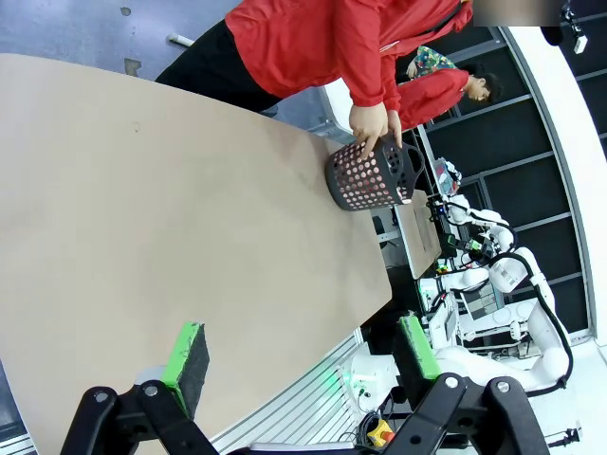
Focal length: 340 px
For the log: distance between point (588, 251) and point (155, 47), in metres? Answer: 5.217
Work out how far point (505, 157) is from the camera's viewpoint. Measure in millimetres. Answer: 4138
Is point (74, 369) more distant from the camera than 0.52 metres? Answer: No.
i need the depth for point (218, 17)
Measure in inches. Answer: 91.3
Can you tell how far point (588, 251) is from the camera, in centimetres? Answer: 348.3
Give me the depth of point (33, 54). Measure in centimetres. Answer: 103.3
